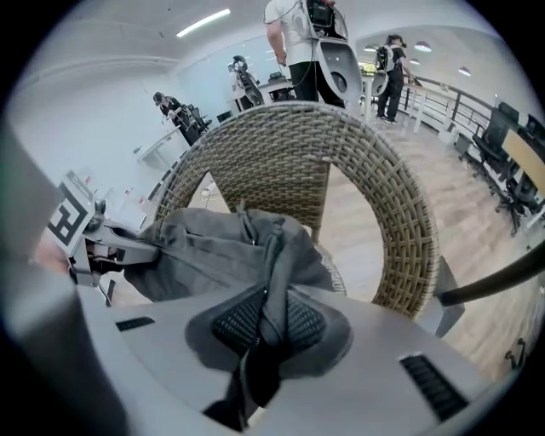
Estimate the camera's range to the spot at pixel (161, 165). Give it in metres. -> 2.19
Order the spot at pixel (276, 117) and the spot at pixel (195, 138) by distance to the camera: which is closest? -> spot at pixel (276, 117)
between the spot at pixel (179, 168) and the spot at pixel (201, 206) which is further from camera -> spot at pixel (201, 206)
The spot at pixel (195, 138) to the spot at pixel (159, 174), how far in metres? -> 1.11
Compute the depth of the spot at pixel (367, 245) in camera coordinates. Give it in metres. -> 0.65
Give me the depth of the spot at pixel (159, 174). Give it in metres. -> 2.16
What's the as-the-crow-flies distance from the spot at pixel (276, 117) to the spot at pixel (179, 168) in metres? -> 0.26
